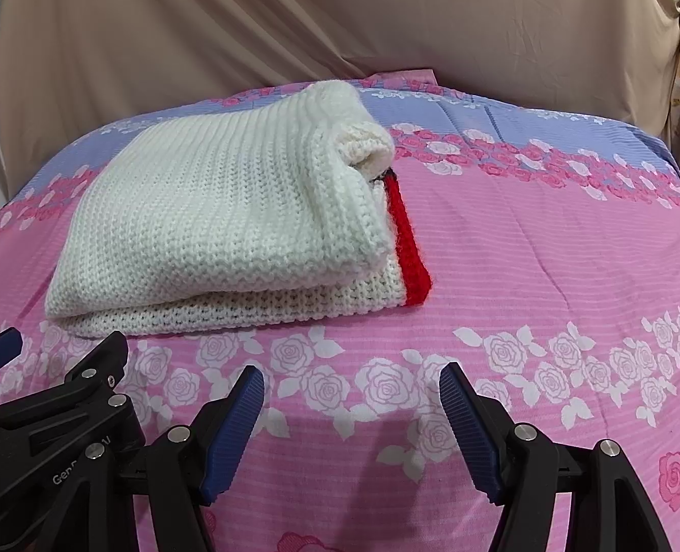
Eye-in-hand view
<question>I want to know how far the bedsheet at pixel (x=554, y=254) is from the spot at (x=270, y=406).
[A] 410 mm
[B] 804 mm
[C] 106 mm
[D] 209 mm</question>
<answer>D</answer>
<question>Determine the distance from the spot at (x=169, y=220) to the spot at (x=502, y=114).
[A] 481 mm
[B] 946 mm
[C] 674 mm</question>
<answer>A</answer>
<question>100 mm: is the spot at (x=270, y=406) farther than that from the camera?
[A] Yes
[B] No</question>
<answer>A</answer>
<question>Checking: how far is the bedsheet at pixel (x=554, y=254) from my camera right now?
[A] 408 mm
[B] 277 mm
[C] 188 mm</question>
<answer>C</answer>
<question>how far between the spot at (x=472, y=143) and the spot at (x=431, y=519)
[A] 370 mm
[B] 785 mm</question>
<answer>A</answer>
